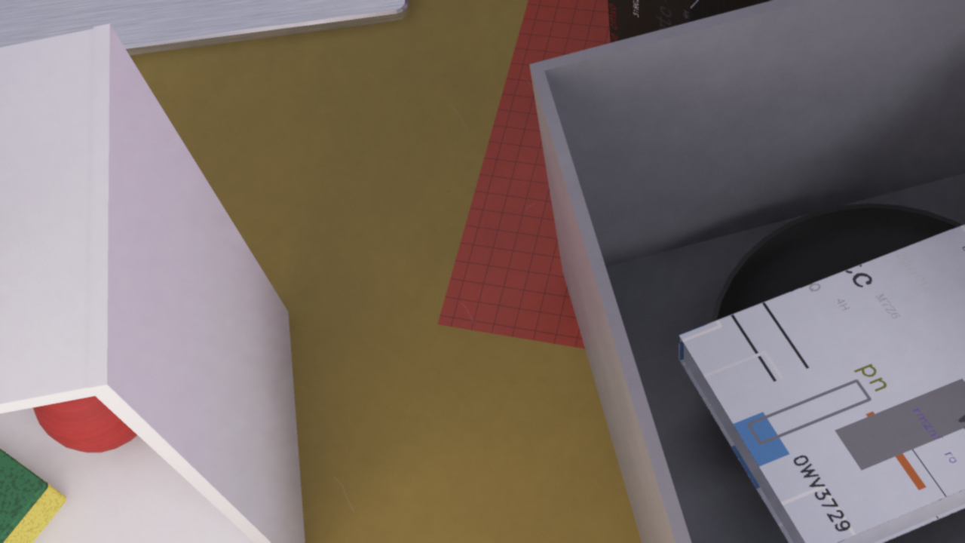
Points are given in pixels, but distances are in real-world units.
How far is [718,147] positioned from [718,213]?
0.248 ft

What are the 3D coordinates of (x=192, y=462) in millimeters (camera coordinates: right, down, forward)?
(-130, 86, 551)

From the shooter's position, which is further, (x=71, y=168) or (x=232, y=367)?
(x=232, y=367)

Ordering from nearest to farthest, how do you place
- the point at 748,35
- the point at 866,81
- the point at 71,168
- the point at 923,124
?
the point at 71,168, the point at 748,35, the point at 866,81, the point at 923,124

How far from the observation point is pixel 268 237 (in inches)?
33.13

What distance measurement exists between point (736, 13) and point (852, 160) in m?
0.182

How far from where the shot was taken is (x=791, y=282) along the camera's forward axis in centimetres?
75.2

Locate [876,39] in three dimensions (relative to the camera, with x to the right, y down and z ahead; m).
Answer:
(0.206, -0.121, 0.642)

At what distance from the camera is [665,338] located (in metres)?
0.764

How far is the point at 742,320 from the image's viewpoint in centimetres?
67.6

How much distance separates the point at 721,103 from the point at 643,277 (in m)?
0.158

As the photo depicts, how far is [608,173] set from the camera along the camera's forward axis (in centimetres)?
69.6

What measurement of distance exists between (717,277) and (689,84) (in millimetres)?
177

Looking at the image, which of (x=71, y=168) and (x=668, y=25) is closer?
(x=71, y=168)

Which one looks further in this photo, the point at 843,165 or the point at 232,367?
the point at 843,165

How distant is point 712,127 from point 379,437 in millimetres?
277

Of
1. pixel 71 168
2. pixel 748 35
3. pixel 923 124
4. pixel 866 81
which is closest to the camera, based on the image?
pixel 71 168

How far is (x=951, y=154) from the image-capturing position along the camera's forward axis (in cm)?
76.5

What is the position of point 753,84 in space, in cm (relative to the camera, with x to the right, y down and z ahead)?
(14.4, -10.0, 65.2)

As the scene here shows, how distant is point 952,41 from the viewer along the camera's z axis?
2.161ft

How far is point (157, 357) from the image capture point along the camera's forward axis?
531 mm

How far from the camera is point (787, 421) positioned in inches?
24.95

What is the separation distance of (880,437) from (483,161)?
13.44 inches
